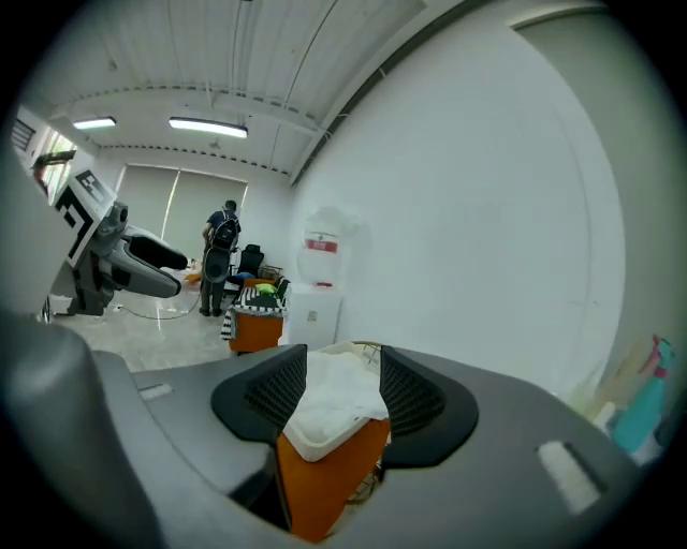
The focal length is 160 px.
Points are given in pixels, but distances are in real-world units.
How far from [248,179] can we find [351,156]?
284.7cm

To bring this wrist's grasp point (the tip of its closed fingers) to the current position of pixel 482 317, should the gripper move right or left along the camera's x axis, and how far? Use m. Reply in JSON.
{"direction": "right", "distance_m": 0.365}

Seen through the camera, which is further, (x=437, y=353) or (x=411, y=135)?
(x=411, y=135)

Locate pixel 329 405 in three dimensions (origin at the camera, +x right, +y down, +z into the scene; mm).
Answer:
(-39, 319, 303)

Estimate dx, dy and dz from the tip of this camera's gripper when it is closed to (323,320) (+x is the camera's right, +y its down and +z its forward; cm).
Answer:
(-11.6, 23.8, 75.5)

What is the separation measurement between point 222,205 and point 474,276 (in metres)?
3.94

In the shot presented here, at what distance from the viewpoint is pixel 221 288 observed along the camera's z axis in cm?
210.7

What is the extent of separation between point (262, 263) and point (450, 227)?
3356 mm

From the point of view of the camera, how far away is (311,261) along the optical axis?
88.2 cm

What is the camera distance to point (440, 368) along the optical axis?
0.06 meters

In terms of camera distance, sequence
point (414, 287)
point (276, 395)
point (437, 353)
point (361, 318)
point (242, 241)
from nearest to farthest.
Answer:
point (276, 395) → point (437, 353) → point (414, 287) → point (361, 318) → point (242, 241)

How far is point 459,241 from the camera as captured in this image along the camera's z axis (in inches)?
16.69

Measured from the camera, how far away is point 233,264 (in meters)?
2.89

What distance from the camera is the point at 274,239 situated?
317.0 centimetres

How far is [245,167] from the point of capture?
2746 mm

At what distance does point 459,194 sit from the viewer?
429mm

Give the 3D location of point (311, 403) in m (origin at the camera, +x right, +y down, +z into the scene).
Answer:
(-0.080, 0.319, 0.307)

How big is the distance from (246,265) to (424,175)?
10.636 feet

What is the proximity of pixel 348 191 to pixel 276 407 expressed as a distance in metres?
1.19

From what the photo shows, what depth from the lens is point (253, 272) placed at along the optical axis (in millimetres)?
2910

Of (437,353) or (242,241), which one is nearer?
(437,353)

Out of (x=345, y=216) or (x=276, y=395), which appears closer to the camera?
(x=276, y=395)

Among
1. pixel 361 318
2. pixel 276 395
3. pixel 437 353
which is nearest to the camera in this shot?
pixel 276 395

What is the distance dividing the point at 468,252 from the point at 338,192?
1073 millimetres

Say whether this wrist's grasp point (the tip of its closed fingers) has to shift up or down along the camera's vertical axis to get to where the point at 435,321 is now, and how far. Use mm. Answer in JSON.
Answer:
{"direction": "down", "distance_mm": 116}

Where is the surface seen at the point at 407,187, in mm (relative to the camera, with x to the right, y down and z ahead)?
(264, -345, 628)

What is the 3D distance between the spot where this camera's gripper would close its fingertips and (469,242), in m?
0.48
